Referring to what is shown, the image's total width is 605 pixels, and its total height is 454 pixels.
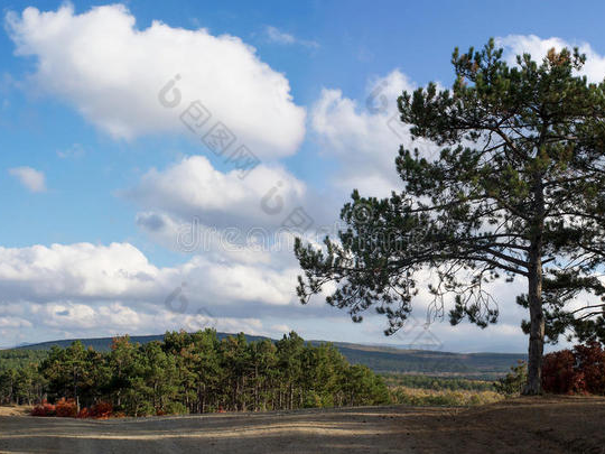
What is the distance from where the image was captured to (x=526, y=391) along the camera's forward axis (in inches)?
657

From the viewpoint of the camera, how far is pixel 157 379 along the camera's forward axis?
49.8m

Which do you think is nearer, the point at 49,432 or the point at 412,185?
the point at 49,432

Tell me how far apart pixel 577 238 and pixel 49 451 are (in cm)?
1940

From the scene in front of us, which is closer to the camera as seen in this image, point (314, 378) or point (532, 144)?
point (532, 144)

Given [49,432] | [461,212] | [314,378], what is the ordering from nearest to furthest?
[49,432] < [461,212] < [314,378]

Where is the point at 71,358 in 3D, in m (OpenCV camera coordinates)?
(-29.10, 16.51, 59.17)

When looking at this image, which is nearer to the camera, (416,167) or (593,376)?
(416,167)

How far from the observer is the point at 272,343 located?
66866 mm

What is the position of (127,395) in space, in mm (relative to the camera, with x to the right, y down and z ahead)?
(-18597, 17842, 49821)

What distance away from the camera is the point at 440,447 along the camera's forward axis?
10602 mm

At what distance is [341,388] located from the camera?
244 feet

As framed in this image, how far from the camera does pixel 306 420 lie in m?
14.1

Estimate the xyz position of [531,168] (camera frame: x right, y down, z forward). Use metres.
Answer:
(7.60, -1.93, 15.40)

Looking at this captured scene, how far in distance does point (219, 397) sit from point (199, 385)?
6.08 meters

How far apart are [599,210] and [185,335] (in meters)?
58.2

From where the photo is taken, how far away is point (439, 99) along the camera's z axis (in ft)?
57.5

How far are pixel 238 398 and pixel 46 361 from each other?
25.1 m

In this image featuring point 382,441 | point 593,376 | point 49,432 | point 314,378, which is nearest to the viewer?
point 382,441

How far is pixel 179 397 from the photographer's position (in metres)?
56.7

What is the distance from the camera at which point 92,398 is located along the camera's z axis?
6724 centimetres

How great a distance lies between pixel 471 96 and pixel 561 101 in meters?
3.27

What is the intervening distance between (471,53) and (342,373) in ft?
208
